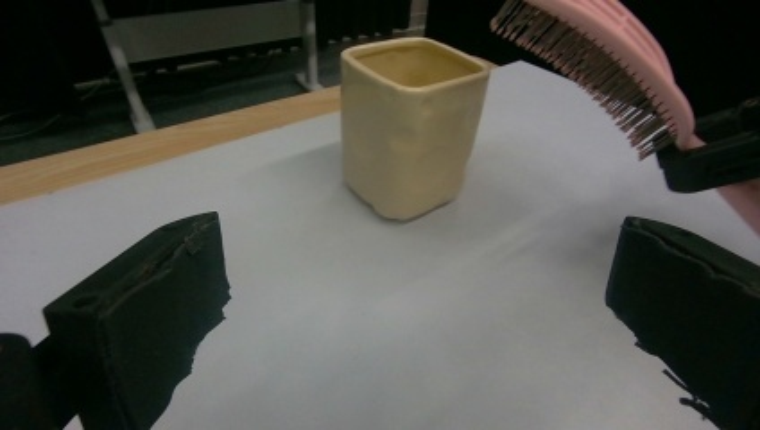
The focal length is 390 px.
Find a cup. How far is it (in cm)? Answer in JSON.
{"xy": [418, 156], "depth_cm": 25.9}
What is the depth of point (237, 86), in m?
1.833
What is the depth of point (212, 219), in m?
0.083
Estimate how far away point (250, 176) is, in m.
0.337
